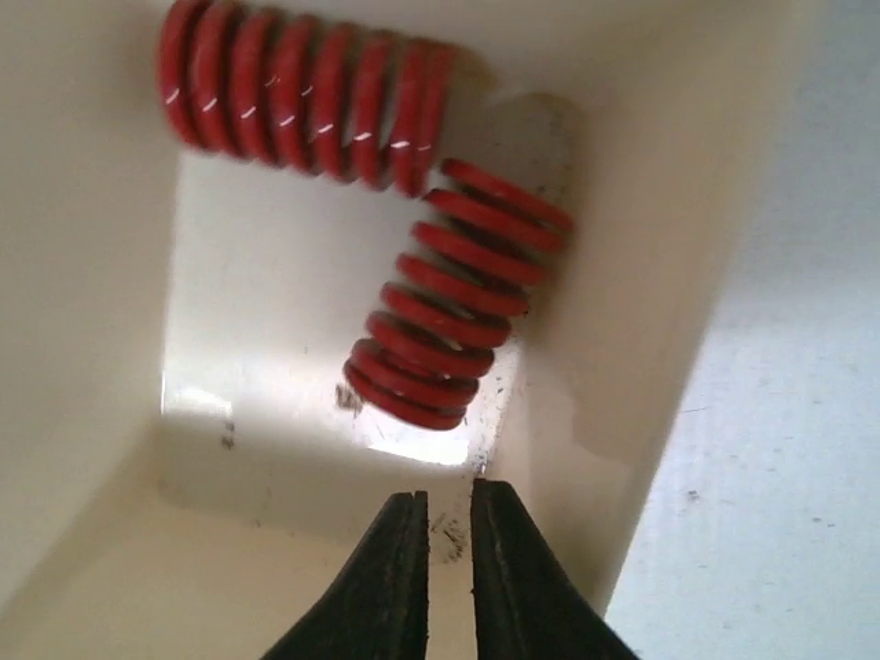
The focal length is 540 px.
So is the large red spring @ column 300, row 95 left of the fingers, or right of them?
left
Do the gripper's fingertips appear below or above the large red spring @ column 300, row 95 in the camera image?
below
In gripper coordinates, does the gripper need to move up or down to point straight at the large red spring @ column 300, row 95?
up
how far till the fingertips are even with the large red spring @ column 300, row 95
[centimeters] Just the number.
3.2
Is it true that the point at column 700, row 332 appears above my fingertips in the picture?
yes
